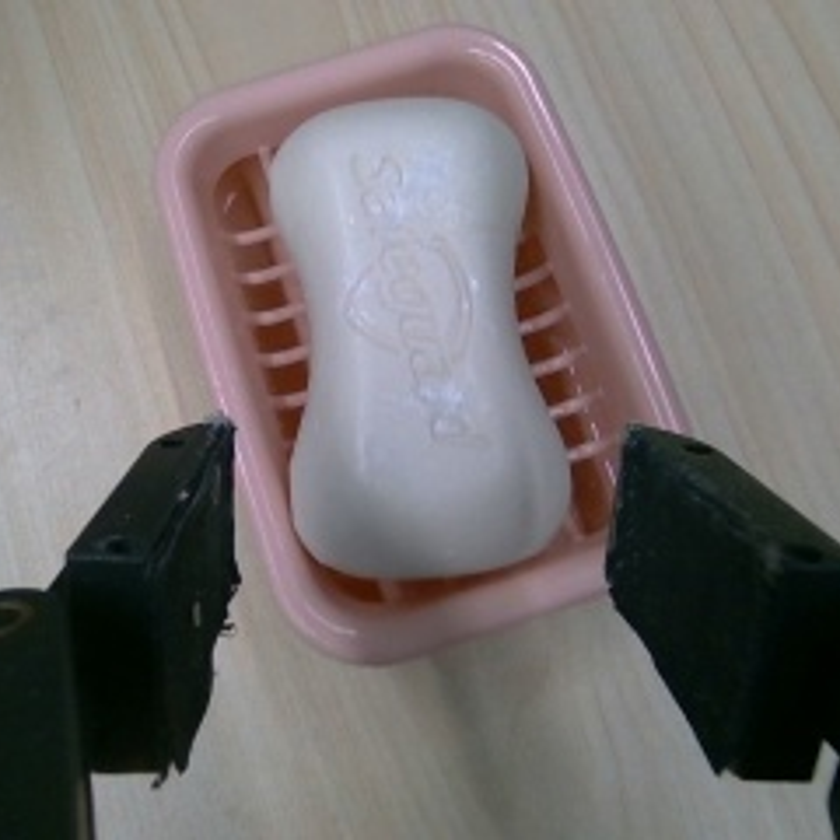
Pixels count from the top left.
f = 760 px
Tell me if the pink soap dish is wider than 0.15 metres.
(A) Yes
(B) No
Answer: (B) No
I want to know how far the pink soap dish is from the camera.
(A) 0.23 metres
(B) 0.14 metres
Answer: (B) 0.14 metres
How far does the pink soap dish extend at its longest?
(A) 0.06 metres
(B) 0.12 metres
(C) 0.08 metres
(D) 0.17 metres
Answer: (B) 0.12 metres
